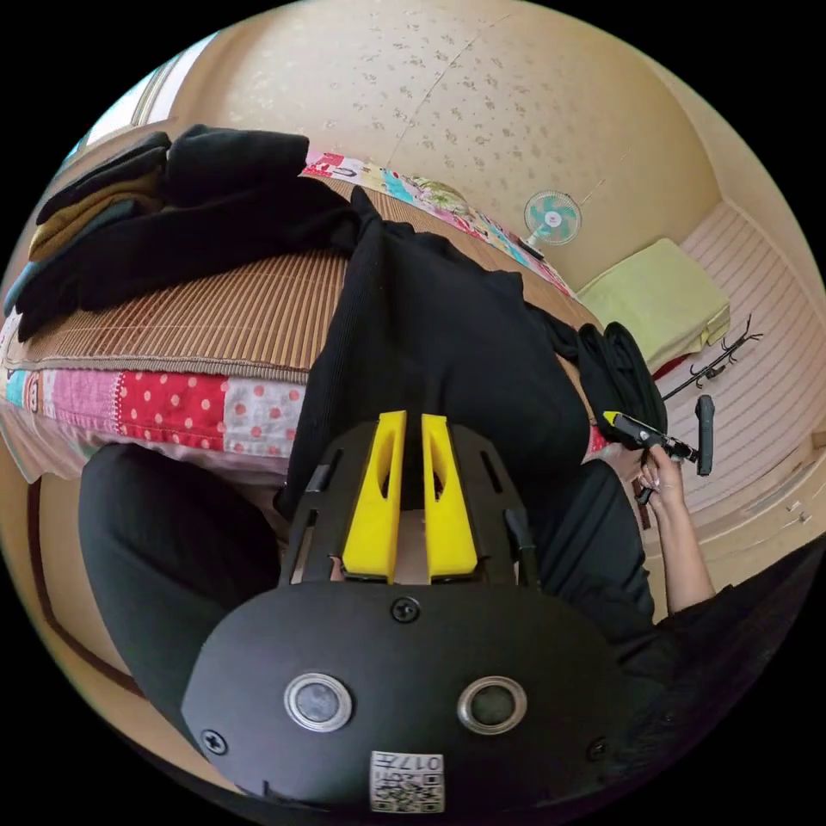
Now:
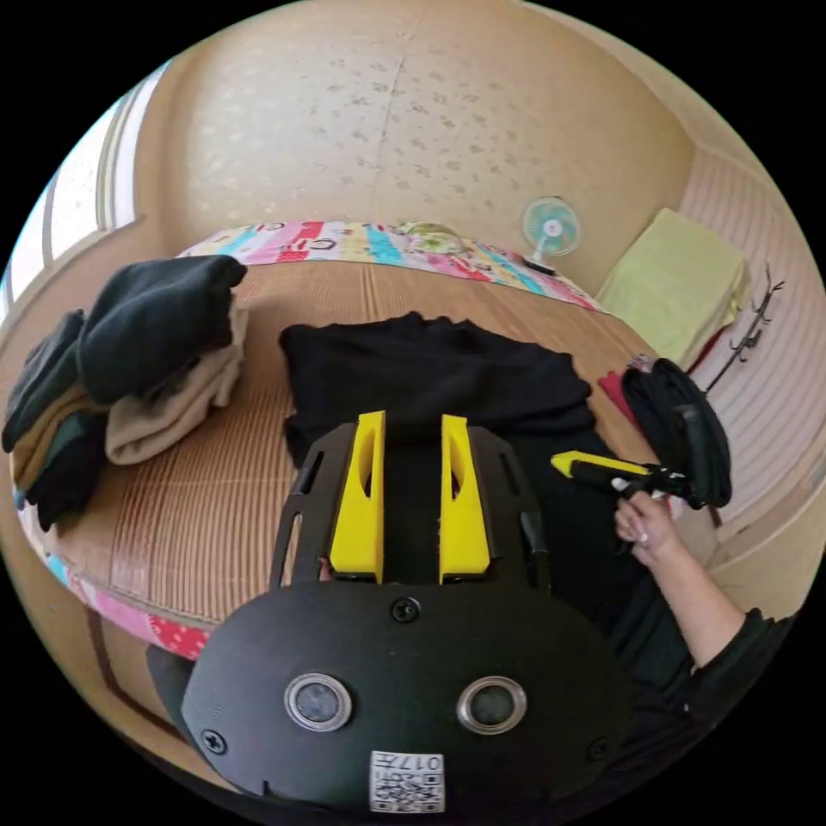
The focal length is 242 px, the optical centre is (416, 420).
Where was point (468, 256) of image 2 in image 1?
[470, 219]
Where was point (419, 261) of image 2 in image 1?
[427, 207]
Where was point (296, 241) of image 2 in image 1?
[319, 163]
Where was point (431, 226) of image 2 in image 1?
[443, 186]
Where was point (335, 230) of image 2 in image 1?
[355, 165]
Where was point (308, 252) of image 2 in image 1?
[331, 173]
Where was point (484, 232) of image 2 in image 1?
[489, 206]
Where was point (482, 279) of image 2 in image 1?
[478, 237]
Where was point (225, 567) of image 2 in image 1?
[237, 321]
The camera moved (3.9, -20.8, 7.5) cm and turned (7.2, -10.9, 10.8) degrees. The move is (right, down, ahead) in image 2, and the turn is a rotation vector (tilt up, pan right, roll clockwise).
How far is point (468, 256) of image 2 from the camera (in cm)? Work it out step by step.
Match in image 1: (470, 219)
Lens distortion: too large to triangulate
Depth: about 118.6 cm
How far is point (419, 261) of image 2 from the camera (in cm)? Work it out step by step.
Match in image 1: (427, 207)
Lens distortion: too large to triangulate
Depth: about 93.1 cm
